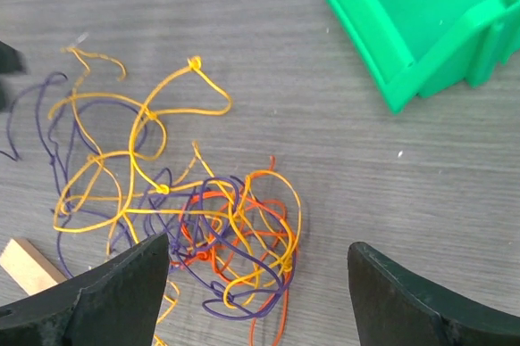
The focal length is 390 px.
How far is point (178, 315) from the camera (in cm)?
27.8
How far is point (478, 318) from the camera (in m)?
0.073
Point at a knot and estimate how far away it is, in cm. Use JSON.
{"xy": [194, 61], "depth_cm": 31.4}
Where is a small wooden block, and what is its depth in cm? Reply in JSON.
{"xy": [26, 265], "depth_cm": 31.3}
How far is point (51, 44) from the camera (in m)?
0.373
